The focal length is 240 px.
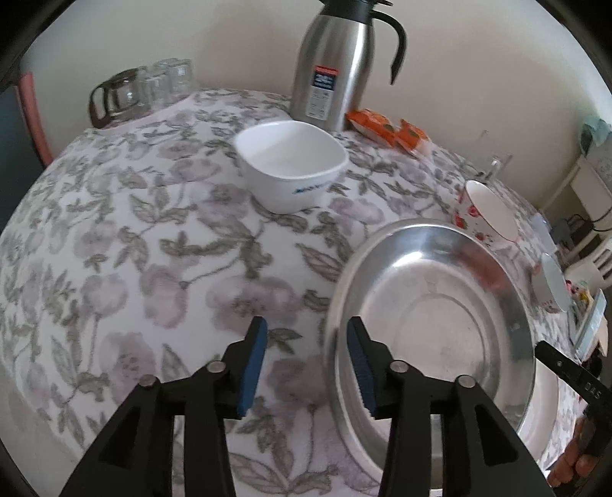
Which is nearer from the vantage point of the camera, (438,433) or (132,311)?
(438,433)

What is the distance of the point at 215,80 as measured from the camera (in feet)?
1.397

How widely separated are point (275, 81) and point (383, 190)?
0.390 m

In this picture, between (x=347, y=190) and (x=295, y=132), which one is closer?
(x=295, y=132)

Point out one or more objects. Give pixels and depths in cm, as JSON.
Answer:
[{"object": "floral cloth", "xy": [134, 249], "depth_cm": 19.6}]

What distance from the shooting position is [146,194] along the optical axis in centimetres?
23.1

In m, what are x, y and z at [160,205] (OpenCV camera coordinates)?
(-0.166, -0.066, 0.227)

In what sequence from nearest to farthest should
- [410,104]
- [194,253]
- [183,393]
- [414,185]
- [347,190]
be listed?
[183,393] < [194,253] < [347,190] < [414,185] < [410,104]

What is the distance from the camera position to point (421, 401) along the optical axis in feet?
0.186

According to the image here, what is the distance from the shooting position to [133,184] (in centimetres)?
23.7

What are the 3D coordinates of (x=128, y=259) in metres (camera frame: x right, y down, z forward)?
(-0.179, -0.004, 0.190)

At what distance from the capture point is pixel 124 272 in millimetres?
182

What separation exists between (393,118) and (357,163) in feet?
0.891

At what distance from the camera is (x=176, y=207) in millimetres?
230

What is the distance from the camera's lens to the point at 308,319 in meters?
0.194

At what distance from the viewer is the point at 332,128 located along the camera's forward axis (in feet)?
1.179

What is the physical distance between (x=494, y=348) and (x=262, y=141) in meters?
0.340

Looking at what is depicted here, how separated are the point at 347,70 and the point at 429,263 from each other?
0.311 m
